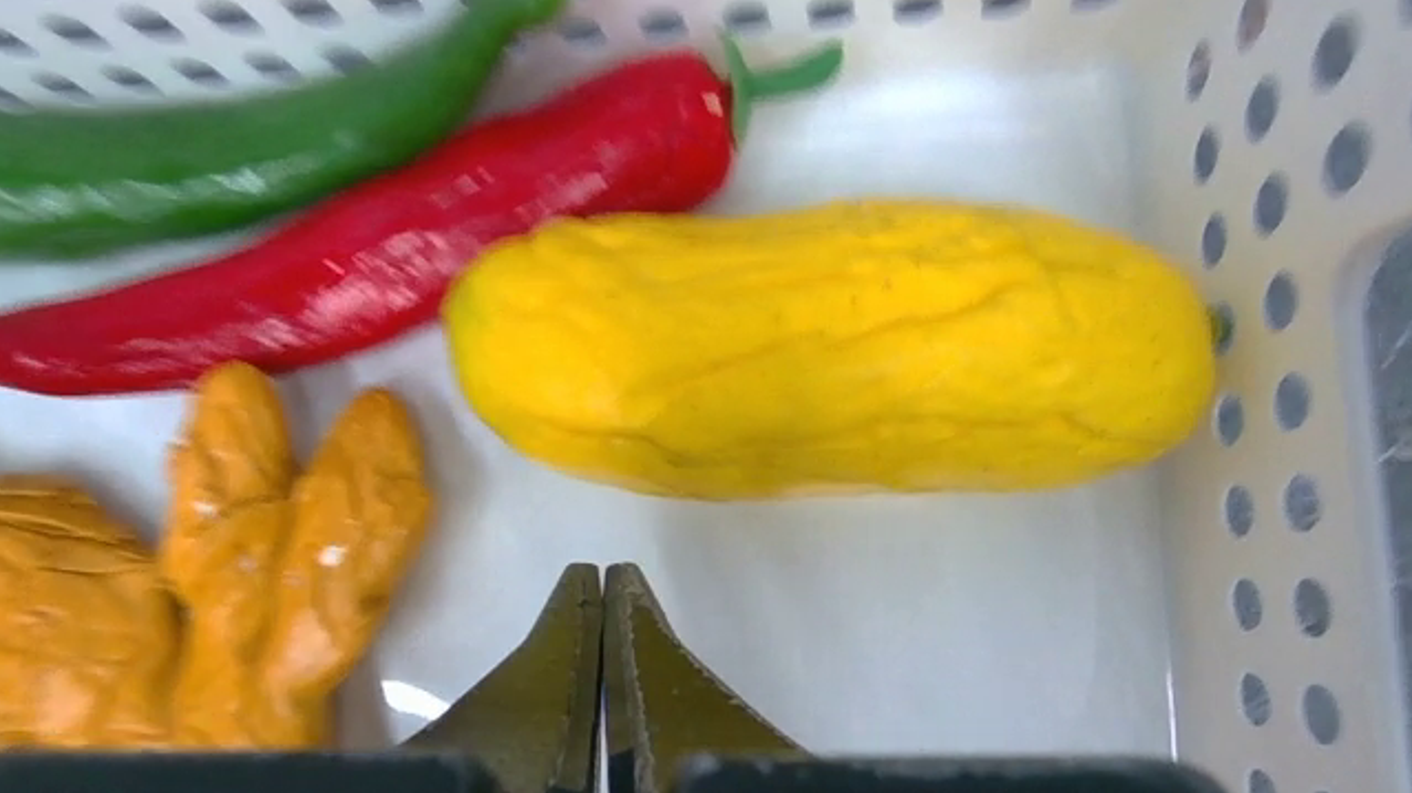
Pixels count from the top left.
<question>Does the bumpy yellow toy fruit fit in 3 centimetres of space side to side?</question>
<answer>No</answer>
<question>Straight-line distance, the red chili near [622, 149] to the bumpy yellow toy fruit near [849, 347]? Round it. Spell it out.</question>
<answer>Five centimetres</answer>
<question>how long the bumpy yellow toy fruit is? Round it. Spell it out.</question>
<answer>Twelve centimetres</answer>
